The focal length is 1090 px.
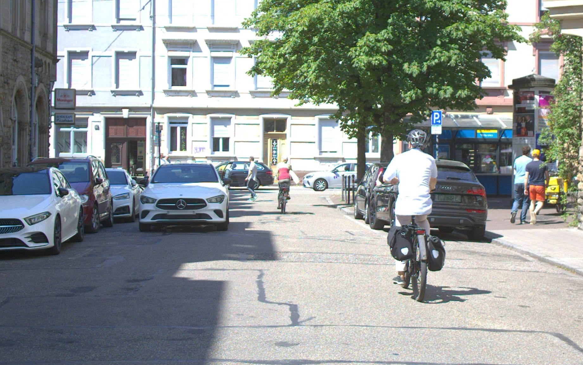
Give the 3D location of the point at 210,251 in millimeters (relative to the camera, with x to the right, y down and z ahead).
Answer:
(-1269, 1075, 17022)

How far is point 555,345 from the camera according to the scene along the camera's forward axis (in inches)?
360

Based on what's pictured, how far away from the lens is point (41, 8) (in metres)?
37.9

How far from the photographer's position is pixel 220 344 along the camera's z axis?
28.8 feet

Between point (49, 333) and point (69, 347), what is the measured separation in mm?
938

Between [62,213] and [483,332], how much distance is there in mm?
9295

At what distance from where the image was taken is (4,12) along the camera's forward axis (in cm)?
3317

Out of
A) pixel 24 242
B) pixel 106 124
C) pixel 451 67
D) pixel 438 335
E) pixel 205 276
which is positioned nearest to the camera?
pixel 438 335

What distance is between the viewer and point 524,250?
1946 centimetres

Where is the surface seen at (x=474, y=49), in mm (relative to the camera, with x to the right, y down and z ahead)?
(5258, -3787, 31222)

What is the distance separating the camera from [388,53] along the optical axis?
31283 millimetres

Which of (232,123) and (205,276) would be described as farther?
(232,123)

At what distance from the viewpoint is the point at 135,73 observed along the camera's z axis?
60.4m

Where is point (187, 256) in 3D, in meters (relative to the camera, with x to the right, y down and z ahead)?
(-1.57, 1.10, 16.36)

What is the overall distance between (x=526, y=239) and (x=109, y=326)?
1257 cm

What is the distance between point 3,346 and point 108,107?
171ft

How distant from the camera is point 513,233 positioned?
893 inches

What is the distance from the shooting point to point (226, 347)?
8.65 meters

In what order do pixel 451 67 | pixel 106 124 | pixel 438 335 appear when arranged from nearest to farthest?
1. pixel 438 335
2. pixel 451 67
3. pixel 106 124

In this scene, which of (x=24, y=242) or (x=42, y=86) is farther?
(x=42, y=86)

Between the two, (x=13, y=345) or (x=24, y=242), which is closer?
(x=13, y=345)

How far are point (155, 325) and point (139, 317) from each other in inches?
20.3

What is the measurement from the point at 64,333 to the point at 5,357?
1298 millimetres
